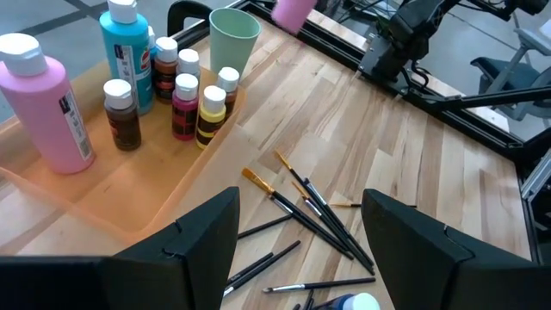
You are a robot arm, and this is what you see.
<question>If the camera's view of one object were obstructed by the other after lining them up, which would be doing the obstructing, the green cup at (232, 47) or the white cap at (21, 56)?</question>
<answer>the white cap</answer>
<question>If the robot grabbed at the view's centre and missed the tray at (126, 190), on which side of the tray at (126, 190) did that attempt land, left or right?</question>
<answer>right</answer>
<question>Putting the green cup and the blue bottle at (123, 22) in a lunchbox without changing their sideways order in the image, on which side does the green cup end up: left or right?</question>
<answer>right</answer>
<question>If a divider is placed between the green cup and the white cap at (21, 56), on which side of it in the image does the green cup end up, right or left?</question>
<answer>right</answer>
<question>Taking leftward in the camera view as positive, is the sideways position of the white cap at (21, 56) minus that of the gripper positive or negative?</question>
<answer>positive</answer>
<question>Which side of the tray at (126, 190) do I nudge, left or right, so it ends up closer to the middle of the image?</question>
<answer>left</answer>
